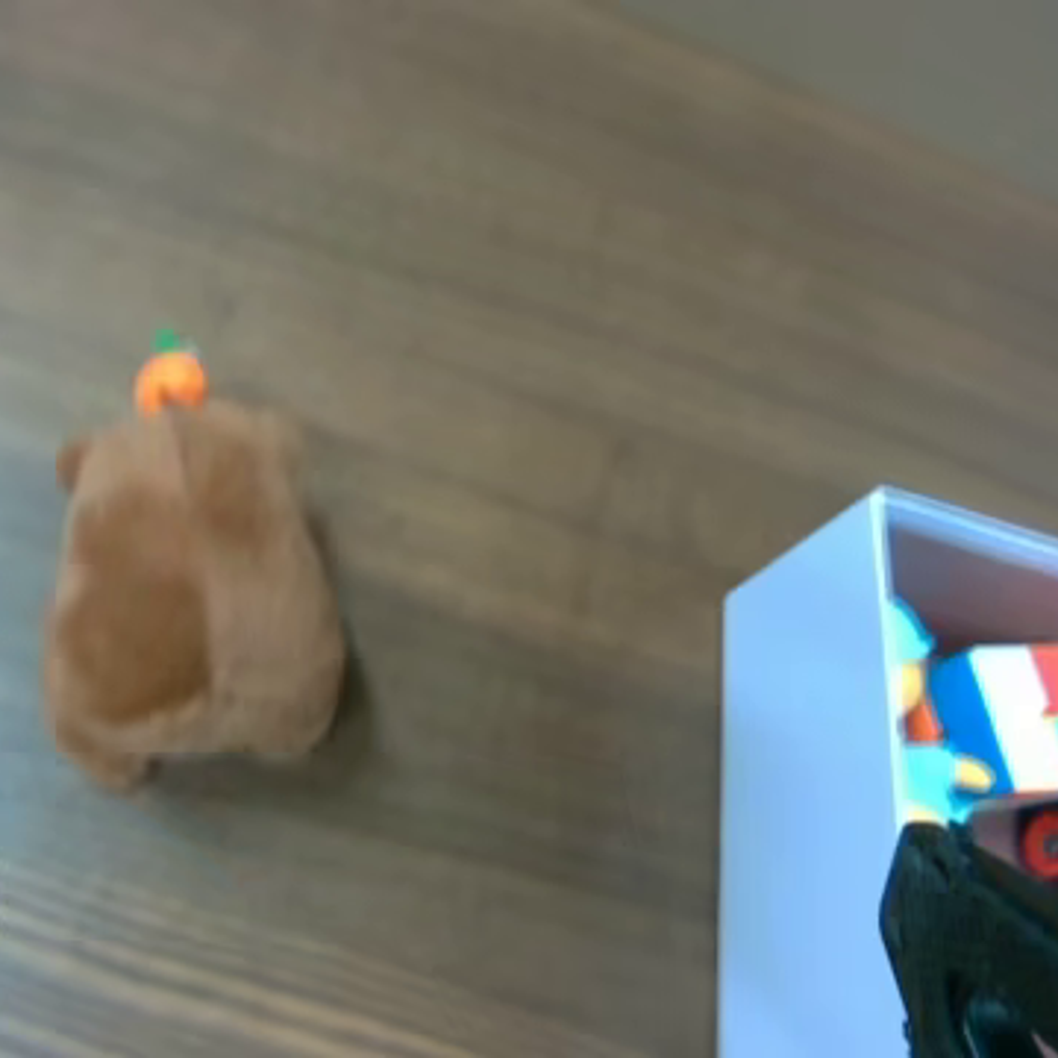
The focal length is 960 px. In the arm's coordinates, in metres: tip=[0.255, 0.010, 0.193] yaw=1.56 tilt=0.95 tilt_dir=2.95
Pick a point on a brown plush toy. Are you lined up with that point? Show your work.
Brown plush toy: pixel (192, 621)
Spot straight below the gripper: (246, 963)
Error right in the image ≈ -0.027 m
Error up in the image ≈ 0.071 m
Image right, in the arm's axes = (cos(yaw), sin(yaw)) = (cos(1.56), sin(1.56)) = (0.011, 1.000)
Image up, in the arm's axes = (-sin(yaw), cos(yaw)) = (-1.000, 0.011)
Move = error right × image right + error up × image up = -0.027 × (0.011, 1.000) + 0.071 × (-1.000, 0.011) = (-0.071, -0.026) m
New position = tip + move = (0.255, 0.010) + (-0.071, -0.026) = (0.184, -0.016) m
Distance to move = √((-0.071)² + (-0.026)²) = 0.076 m
Lined up (within 0.02 m)? 0.076 ≥ 0.02, so no
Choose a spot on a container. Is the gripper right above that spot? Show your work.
Container: pixel (1003, 586)
Spot straight below the gripper: (246, 963)
Error right in the image ≈ 0.240 m
Error up in the image ≈ 0.121 m
Image right, in the arm's axes = (cos(yaw), sin(yaw)) = (cos(1.56), sin(1.56)) = (0.011, 1.000)
Image up, in the arm's axes = (-sin(yaw), cos(yaw)) = (-1.000, 0.011)
Move = error right × image right + error up × image up = 0.240 × (0.011, 1.000) + 0.121 × (-1.000, 0.011) = (-0.118, 0.241) m
New position = tip + move = (0.255, 0.010) + (-0.118, 0.241) = (0.137, 0.251) m
Distance to move = √((-0.118)² + 0.241²) = 0.268 m
Lined up (within 0.02 m)? 0.268 ≥ 0.02, so no
